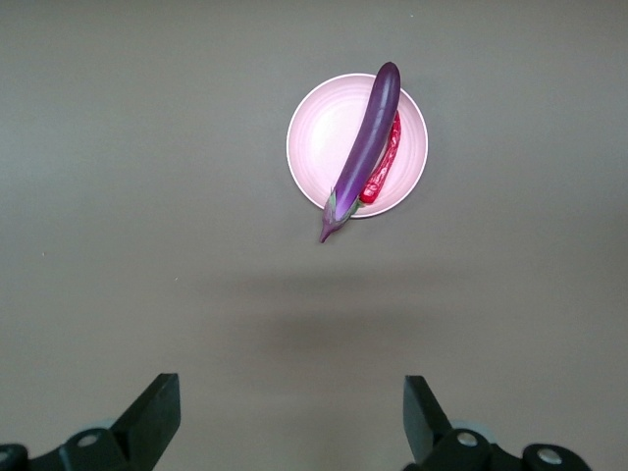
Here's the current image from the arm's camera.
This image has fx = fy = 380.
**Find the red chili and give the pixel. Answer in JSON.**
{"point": [383, 172]}

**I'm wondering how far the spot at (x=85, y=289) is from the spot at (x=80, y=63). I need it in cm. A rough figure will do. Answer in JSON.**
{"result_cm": 35}

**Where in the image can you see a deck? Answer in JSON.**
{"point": null}

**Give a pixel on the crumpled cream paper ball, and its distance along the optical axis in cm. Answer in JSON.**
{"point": null, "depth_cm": null}

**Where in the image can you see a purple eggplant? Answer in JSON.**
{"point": [363, 147]}

